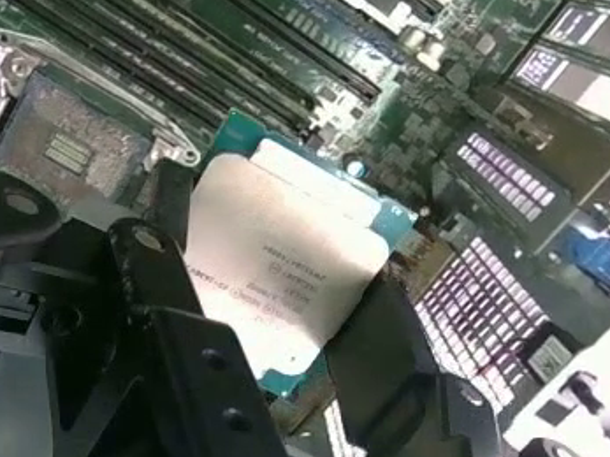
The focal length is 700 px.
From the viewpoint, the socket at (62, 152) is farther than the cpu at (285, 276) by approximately 16.2 centimeters.
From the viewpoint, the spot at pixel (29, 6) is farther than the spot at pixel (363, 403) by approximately 15.1 centimeters.
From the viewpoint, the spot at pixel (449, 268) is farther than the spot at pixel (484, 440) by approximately 21.0 centimeters.
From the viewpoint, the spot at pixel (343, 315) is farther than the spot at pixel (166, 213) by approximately 2.5 centimeters.
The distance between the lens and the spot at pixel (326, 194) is 14.4 centimeters.
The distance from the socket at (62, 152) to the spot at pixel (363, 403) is 22.4 centimeters.
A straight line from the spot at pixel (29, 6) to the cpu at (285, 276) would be 20.5 centimeters long.
